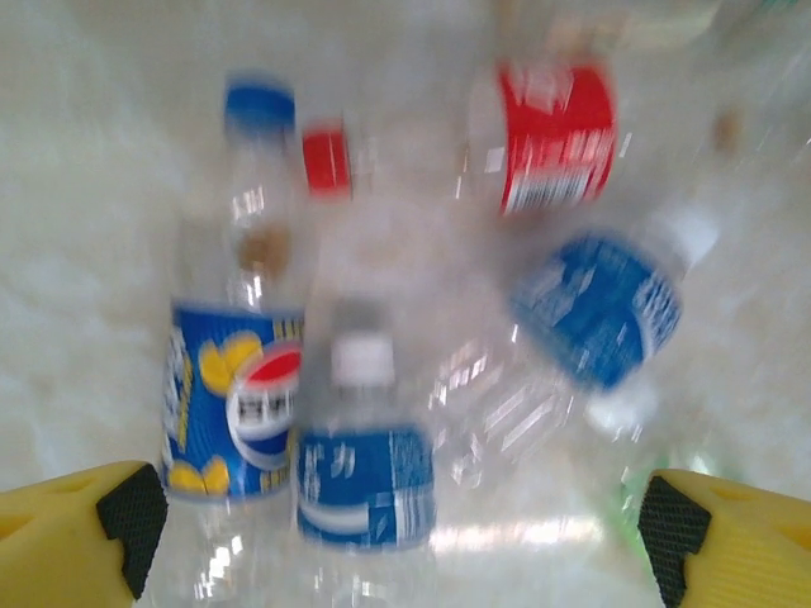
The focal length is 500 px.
[request] Seen by the camera, which item is not farther left, the blue-label bottle seen at (365, 487) or the bottles seen at (236, 405)?
[reply] the blue-label bottle
[request] On the horizontal interval spanning the centers of the blue-label bottle seen at (365, 487) and the bottles seen at (236, 405), which end, right or left, is the bottles seen at (236, 405) at?
[reply] left
